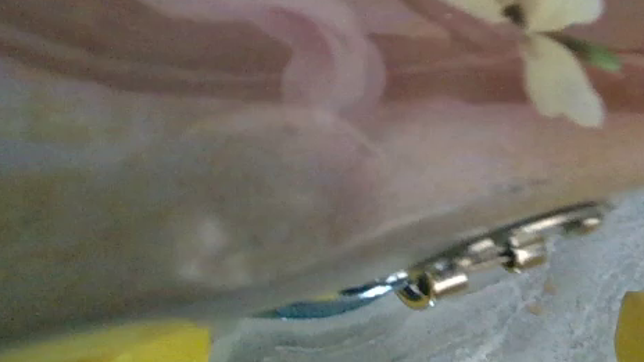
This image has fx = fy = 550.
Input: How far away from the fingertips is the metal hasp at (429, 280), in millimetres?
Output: roughly 48mm
